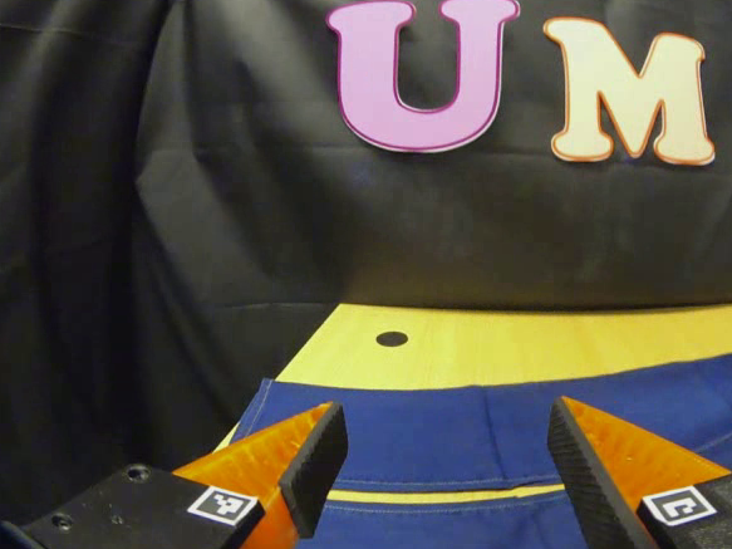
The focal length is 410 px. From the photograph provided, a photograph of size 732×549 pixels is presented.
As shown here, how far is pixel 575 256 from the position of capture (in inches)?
24.58

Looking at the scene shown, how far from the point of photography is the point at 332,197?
67.8cm

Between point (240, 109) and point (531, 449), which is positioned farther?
point (240, 109)

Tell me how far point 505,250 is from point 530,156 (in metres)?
0.188

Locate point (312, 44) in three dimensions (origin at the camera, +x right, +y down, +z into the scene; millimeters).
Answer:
(-117, -446, 594)

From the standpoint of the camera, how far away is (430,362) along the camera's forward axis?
556 mm

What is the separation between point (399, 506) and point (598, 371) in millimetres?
345

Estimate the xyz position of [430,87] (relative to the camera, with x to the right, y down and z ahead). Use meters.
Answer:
(0.092, -0.343, 0.579)

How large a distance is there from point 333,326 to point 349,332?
0.040 metres

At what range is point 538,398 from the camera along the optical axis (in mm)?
426

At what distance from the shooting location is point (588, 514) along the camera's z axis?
0.246 ft

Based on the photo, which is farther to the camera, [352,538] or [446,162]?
[446,162]

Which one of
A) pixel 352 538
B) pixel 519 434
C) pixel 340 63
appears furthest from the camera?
pixel 340 63

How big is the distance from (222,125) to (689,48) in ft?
2.932

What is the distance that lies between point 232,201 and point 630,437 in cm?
73.7

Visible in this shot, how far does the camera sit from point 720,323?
1.643 ft

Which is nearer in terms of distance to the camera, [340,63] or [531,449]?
[531,449]

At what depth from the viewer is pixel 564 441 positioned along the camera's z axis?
110mm

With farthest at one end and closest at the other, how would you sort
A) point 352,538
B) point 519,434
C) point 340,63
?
1. point 340,63
2. point 519,434
3. point 352,538

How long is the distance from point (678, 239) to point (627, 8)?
1.649 ft

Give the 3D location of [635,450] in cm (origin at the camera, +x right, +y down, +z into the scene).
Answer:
(7.2, 6.0, 8.4)

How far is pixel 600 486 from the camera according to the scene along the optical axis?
7.2 cm

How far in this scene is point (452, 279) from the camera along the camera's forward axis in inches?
27.18
